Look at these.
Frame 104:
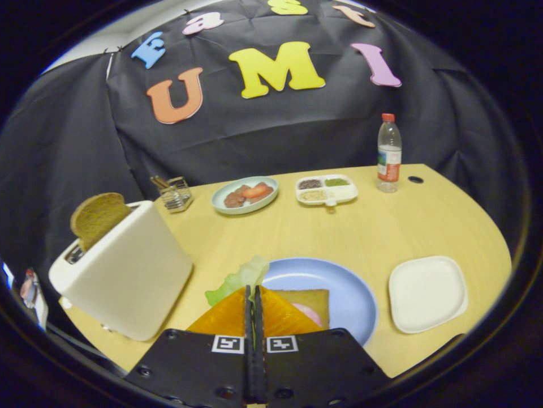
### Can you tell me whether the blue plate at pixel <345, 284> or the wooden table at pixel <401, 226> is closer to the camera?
blue plate

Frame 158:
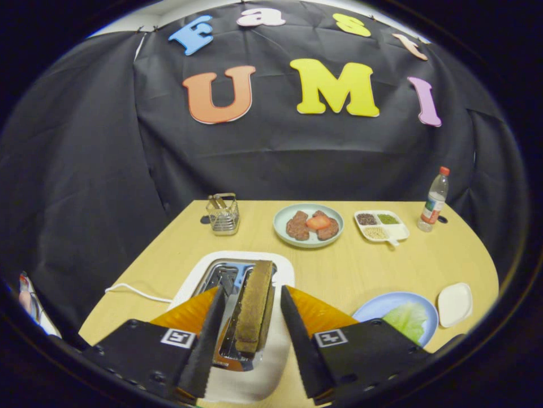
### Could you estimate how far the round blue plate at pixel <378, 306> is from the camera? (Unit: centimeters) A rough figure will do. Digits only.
24

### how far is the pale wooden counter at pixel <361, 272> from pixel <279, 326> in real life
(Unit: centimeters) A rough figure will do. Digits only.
31

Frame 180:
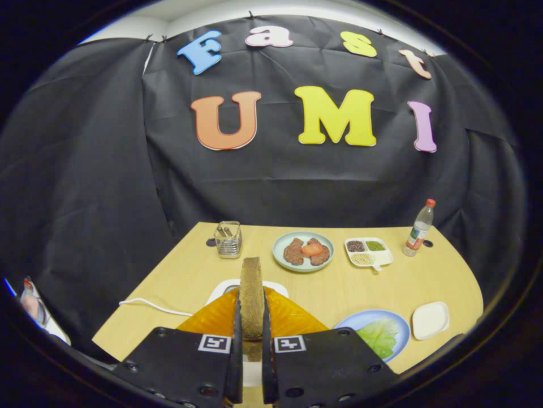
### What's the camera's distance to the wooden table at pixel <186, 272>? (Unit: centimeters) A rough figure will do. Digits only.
50

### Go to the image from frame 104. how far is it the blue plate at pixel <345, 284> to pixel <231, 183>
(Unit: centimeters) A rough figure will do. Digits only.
51

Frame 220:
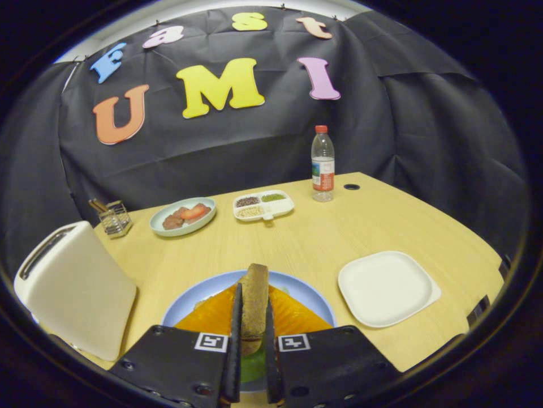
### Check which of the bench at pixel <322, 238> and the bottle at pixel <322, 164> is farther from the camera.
bottle

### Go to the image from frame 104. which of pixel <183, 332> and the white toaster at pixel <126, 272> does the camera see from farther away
white toaster at pixel <126, 272>

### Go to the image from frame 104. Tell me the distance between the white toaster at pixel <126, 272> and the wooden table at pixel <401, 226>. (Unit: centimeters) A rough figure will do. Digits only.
47

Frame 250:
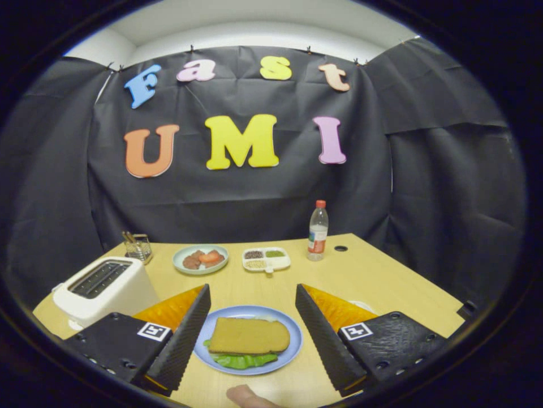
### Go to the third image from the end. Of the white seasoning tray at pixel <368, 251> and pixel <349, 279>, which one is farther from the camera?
white seasoning tray at pixel <368, 251>

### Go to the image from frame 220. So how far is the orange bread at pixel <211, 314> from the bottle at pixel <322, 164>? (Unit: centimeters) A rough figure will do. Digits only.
45

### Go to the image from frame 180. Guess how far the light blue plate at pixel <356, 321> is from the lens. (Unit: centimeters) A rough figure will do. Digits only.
29

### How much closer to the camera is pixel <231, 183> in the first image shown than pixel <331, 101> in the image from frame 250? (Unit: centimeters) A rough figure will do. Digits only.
26

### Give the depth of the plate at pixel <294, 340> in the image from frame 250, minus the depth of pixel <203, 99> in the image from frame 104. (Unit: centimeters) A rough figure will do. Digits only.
-42

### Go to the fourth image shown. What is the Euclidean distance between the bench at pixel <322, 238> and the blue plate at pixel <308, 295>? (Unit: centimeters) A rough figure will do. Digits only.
17

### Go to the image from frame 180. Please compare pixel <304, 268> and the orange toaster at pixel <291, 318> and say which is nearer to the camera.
orange toaster at pixel <291, 318>

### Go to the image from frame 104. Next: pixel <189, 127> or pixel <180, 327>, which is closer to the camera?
pixel <180, 327>

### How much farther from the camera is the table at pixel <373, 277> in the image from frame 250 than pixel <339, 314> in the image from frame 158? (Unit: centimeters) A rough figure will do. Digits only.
36

